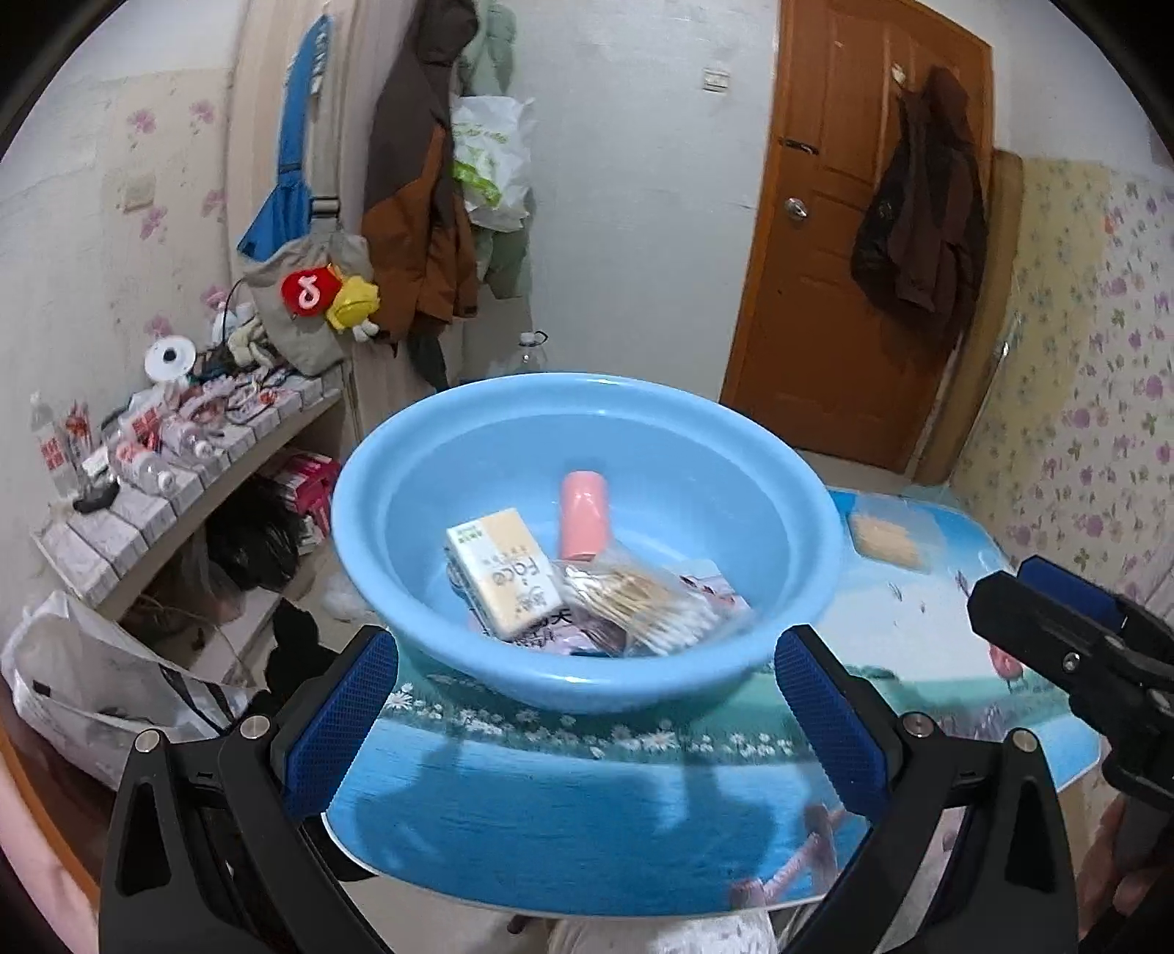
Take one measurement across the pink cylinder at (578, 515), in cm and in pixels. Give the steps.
Actual span: about 3.2 cm
Edges: (560, 515), (609, 515)
Apparent span = 609 - 560 = 49 px
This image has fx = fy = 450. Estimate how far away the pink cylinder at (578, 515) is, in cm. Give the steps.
Distance from the camera = focal length * actual span / apparent span = 450 * 3.2 / 49 = 29.4 cm
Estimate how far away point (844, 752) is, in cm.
6.9
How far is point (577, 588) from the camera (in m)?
0.229
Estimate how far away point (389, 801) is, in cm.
15.9
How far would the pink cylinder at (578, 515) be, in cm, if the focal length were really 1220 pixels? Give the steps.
Distance from the camera = focal length * actual span / apparent span = 1220 * 3.2 / 49 = 79.7 cm
